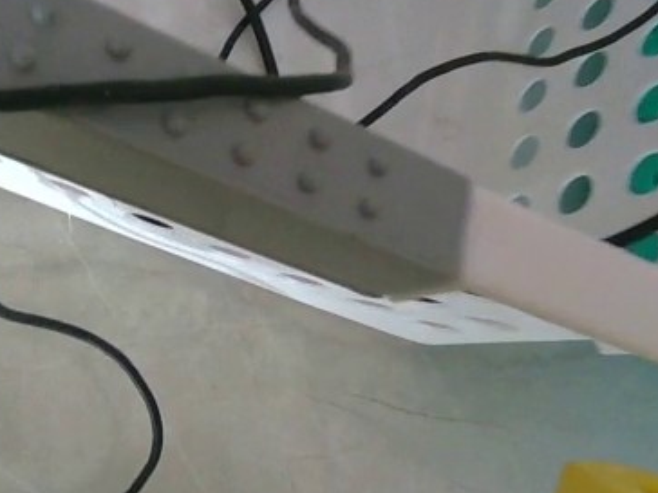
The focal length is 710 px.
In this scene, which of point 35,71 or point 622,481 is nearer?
point 35,71

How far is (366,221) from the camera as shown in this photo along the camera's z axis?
2.43 inches

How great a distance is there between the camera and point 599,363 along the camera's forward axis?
0.624 feet

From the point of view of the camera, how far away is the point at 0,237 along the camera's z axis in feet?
0.405

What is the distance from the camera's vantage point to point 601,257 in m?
0.075

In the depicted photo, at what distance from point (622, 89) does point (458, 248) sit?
9.5cm

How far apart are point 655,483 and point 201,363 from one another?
0.081m

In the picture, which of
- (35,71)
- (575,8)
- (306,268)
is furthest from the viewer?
(575,8)

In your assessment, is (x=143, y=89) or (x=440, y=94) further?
(x=440, y=94)

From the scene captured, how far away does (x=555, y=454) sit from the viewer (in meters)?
0.178

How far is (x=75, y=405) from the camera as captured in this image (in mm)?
125

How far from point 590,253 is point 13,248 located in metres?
0.097

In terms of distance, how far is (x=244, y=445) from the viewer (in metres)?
0.139

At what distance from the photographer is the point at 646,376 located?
19.8 centimetres

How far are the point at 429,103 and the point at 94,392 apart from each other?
10.3 cm

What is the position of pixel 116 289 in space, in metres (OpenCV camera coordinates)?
(-0.041, 0.008, 0.132)

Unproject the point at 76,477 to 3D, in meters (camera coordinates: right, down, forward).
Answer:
(-0.045, 0.041, 0.123)

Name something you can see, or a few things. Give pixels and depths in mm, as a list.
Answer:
- white basket (624, 279): 77 mm
